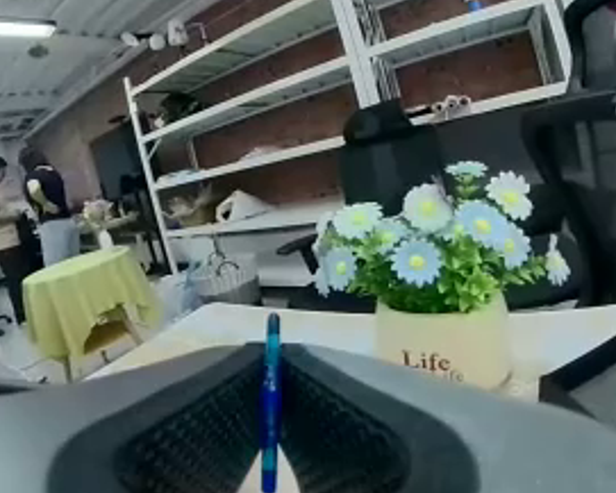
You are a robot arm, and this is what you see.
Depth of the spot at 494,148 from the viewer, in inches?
51.0
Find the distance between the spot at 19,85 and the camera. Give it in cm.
336.4
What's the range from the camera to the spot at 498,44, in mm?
1757
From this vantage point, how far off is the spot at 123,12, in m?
2.658
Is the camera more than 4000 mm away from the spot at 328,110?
no
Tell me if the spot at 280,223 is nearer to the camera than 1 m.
no
